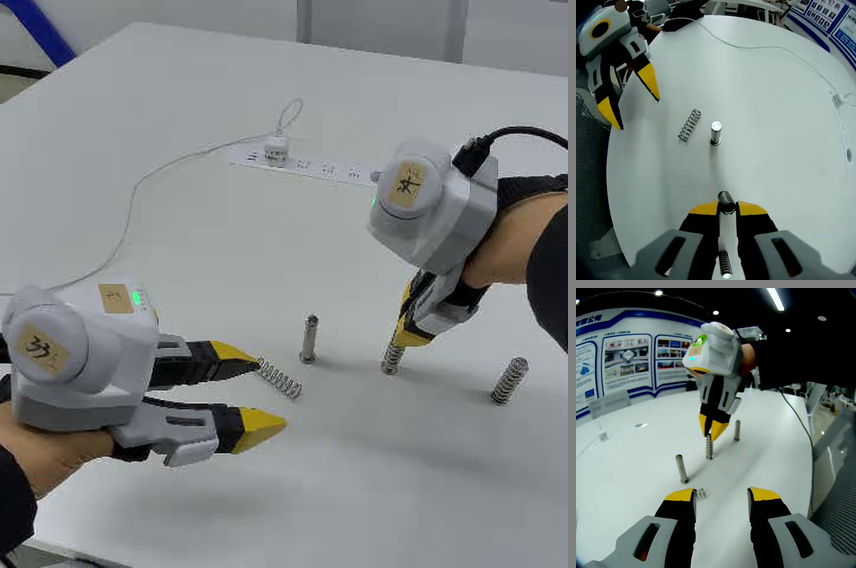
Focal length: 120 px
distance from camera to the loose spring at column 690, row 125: 18.7 centimeters.
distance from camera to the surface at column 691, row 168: 17.4 centimeters.
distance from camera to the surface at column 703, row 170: 17.4 centimeters.
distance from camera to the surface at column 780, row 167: 17.9 centimeters.
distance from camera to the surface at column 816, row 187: 16.9 centimeters.
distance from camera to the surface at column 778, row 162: 18.1 centimeters.
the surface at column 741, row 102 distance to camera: 20.8 centimeters.
